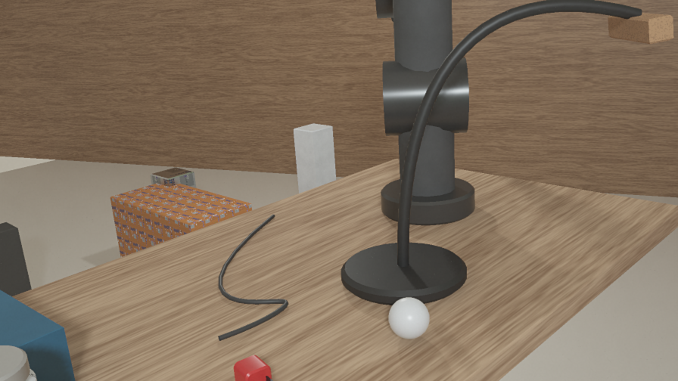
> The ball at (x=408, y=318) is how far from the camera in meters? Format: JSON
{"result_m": 0.63}
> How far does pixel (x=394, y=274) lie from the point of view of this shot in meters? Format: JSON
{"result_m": 0.75}
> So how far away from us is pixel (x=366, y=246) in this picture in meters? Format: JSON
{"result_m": 0.88}
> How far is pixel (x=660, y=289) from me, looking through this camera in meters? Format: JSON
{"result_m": 2.42}
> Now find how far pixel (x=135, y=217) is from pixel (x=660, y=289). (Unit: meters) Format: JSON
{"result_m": 2.02}
